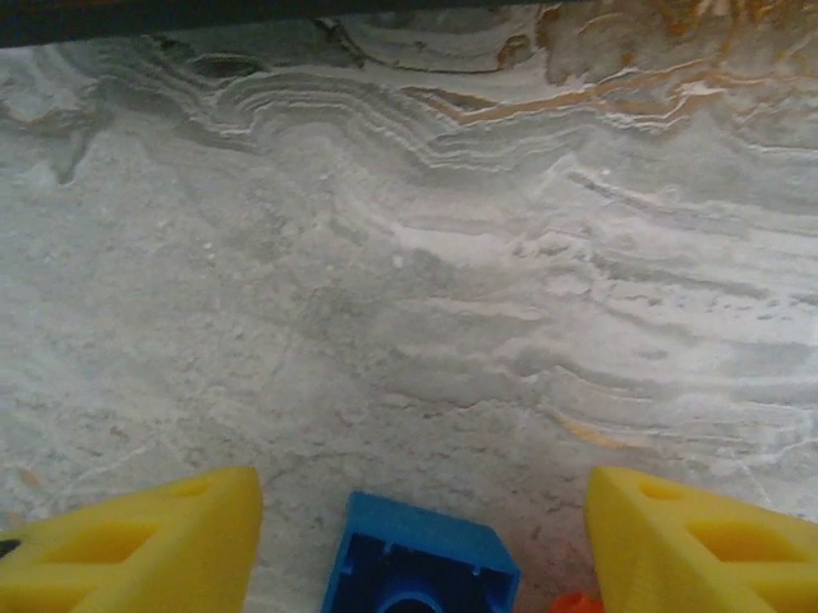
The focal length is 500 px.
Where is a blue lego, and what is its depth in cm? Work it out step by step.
Pixel: (422, 567)
Endpoints: (337, 551), (516, 593)
Span in pixels = sqrt((516 - 337)**2 + (593 - 551)**2) = 184 px
True span ~ 3.1 cm
Depth = focal length * true span / span in pixels = 500 * 3.1 / 184 = 8.4 cm
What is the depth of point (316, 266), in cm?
11.0
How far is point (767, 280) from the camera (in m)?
0.119
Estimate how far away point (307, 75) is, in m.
0.112
